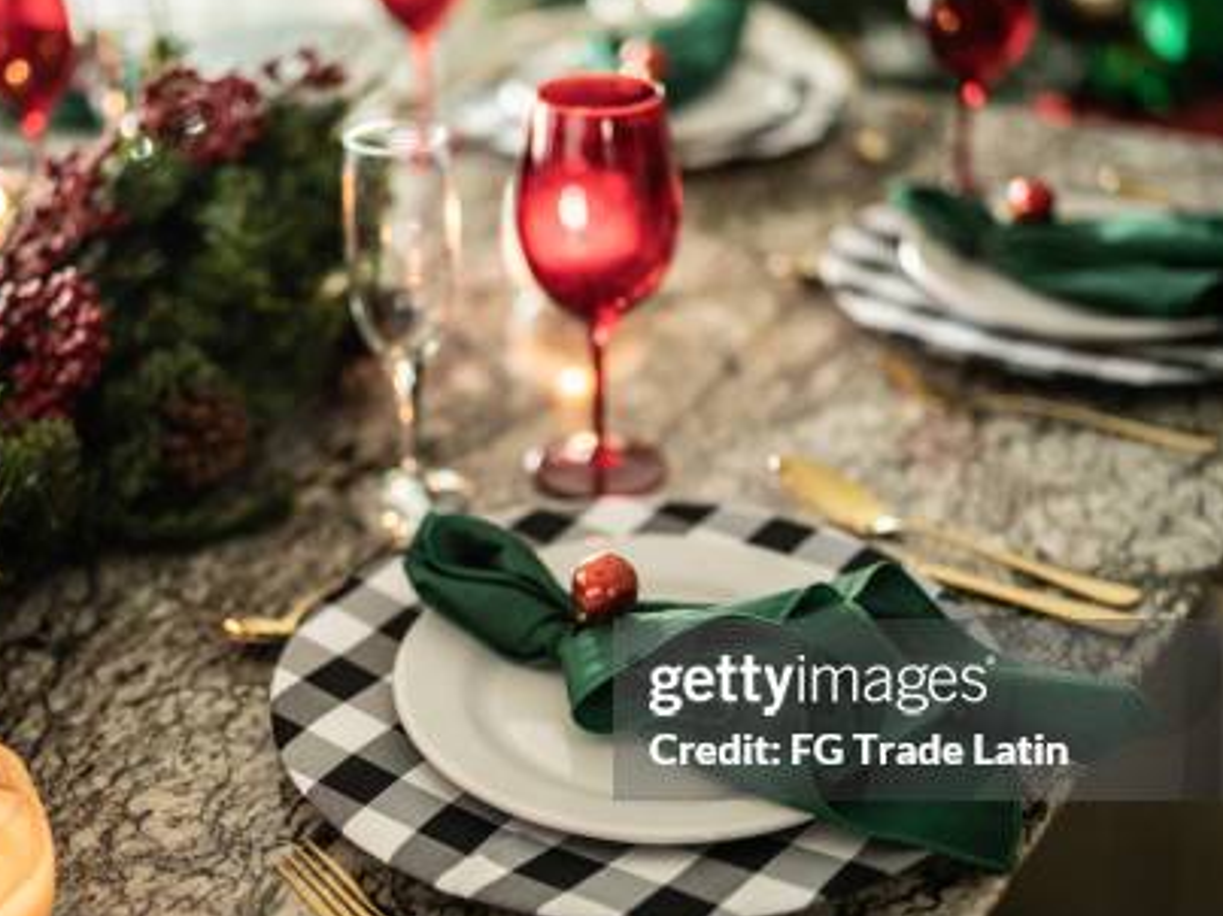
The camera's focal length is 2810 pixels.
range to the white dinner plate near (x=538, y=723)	1.24 metres
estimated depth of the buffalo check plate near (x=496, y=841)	1.17 metres
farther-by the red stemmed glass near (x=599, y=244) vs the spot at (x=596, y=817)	0.26 metres
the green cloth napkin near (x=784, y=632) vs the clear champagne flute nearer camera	The green cloth napkin
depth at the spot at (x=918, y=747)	1.19 metres
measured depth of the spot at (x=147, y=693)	1.33 metres
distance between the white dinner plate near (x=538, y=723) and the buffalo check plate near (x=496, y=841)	0.08 metres
